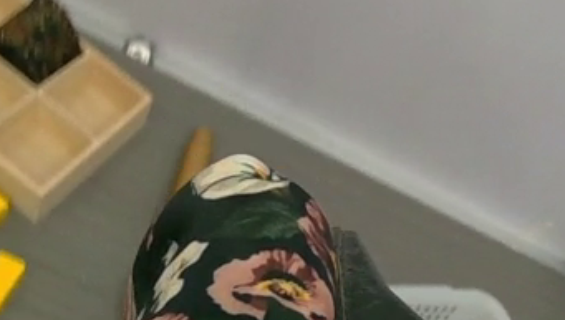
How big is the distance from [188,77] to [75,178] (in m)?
0.207

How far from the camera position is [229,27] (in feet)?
2.611

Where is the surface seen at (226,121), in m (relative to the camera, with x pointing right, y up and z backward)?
(-0.063, 0.044, -0.828)

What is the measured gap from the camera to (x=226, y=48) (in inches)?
32.39

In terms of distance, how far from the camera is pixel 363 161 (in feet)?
2.849

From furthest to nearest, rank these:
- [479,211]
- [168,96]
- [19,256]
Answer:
[479,211]
[168,96]
[19,256]

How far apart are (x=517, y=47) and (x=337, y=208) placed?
26.9 cm

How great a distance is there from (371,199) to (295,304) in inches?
29.79

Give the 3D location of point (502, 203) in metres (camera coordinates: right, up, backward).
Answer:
(0.277, -0.054, -0.881)

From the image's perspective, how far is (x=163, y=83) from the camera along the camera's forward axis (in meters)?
0.824

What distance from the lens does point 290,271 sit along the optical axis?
11.0 centimetres

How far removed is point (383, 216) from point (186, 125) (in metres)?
0.251

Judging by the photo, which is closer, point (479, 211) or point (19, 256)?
point (19, 256)

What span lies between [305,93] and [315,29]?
9.7cm

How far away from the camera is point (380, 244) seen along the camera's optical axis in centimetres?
81.9

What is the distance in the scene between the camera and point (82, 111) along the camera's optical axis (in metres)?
0.749

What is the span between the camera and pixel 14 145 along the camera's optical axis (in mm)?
706

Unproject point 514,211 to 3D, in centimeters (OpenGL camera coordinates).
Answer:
(29.4, -6.5, -88.6)

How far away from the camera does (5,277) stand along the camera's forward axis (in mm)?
624

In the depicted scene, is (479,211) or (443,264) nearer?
(443,264)

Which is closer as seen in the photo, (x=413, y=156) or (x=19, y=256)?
(x=19, y=256)

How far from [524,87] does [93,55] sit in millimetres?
448

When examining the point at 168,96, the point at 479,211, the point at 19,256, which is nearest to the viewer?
the point at 19,256
